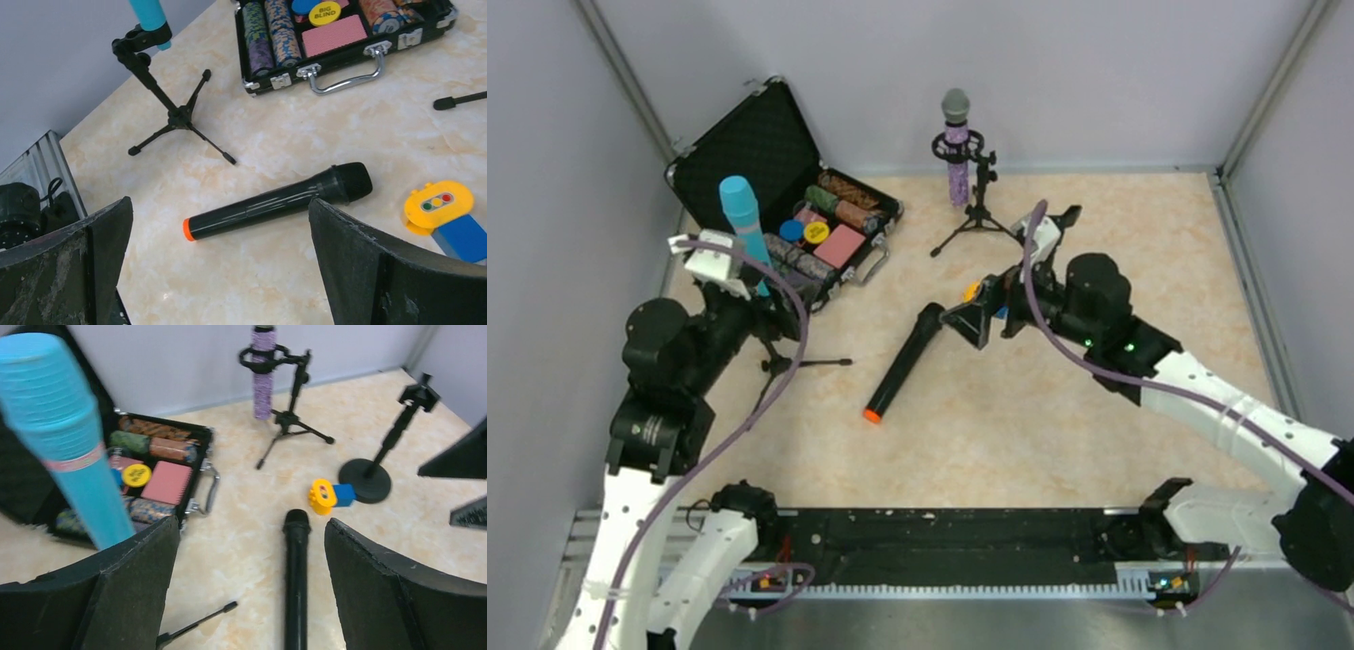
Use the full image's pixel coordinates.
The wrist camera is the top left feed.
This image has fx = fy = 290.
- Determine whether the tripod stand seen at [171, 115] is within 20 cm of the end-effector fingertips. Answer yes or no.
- No
